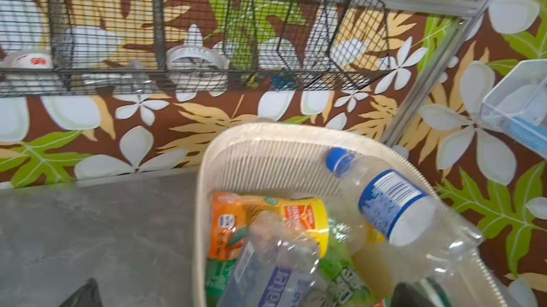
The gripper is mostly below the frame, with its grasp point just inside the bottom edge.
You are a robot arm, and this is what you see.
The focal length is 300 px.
> Should the TCP slide left or right to align with the cream ribbed bin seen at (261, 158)?
Right.
> find the forward offset of the cream ribbed bin from the fingertips along the gripper's axis
24.7 centimetres.
